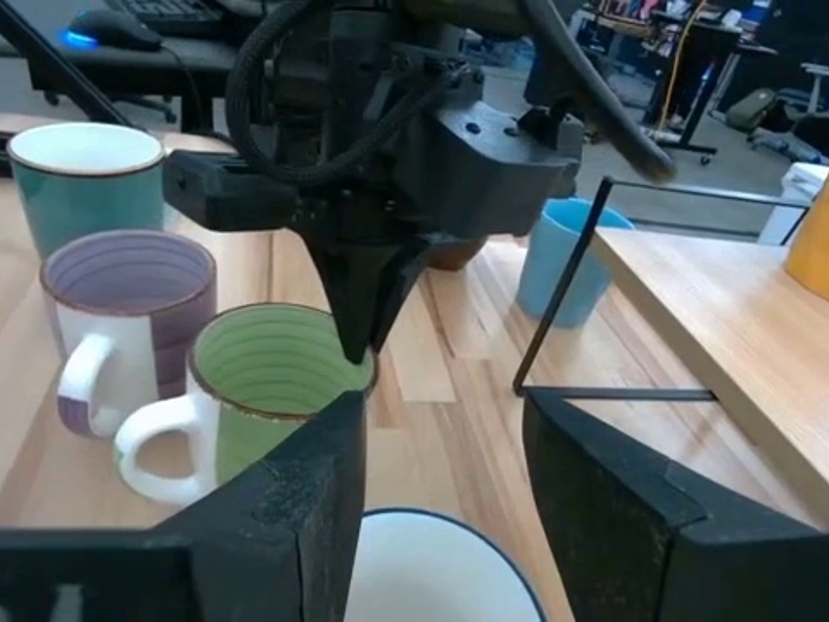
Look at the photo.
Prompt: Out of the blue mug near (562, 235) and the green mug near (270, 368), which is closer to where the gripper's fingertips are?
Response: the green mug

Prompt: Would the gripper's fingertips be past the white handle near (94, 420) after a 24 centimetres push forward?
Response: yes

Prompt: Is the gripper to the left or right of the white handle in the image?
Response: right

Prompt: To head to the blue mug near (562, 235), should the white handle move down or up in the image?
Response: up

